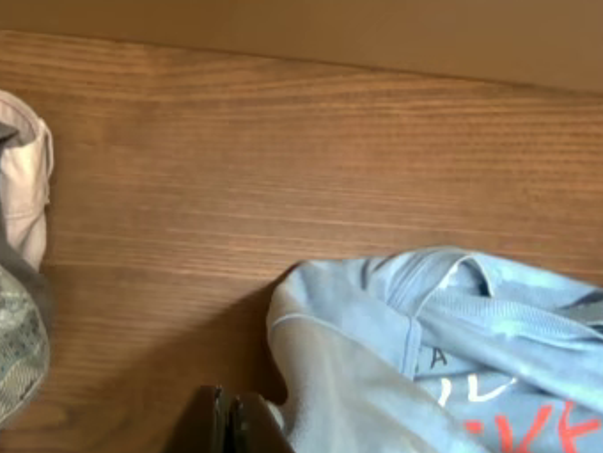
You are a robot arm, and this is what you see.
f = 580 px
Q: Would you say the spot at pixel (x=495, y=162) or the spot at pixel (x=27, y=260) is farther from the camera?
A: the spot at pixel (x=495, y=162)
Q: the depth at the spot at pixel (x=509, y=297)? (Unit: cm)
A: 41.2 centimetres
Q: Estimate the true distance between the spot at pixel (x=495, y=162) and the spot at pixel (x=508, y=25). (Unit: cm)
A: 10.5 centimetres
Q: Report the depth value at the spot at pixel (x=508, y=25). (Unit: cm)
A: 36.8 centimetres
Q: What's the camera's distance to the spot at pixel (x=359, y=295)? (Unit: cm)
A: 38.0 centimetres
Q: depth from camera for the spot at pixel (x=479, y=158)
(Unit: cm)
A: 43.7 centimetres
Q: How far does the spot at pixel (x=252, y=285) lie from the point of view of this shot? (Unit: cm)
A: 38.4 centimetres
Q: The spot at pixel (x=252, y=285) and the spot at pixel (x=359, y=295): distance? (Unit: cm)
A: 6.9 centimetres
